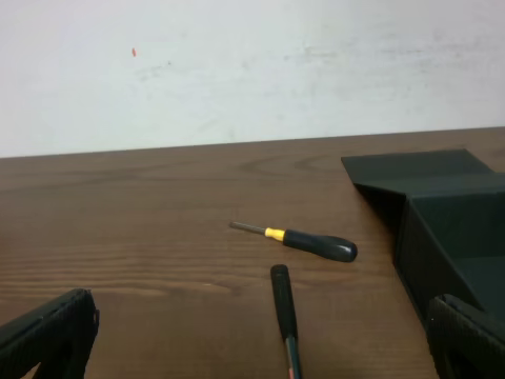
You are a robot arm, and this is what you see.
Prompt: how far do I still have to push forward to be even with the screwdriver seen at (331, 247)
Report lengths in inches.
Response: 8.4

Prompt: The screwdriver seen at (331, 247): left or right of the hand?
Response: right

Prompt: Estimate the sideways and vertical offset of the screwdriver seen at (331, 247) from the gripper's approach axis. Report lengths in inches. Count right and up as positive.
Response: (2.7, -5.2)

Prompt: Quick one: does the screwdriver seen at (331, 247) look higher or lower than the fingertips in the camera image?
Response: higher

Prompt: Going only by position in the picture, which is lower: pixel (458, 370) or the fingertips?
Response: pixel (458, 370)

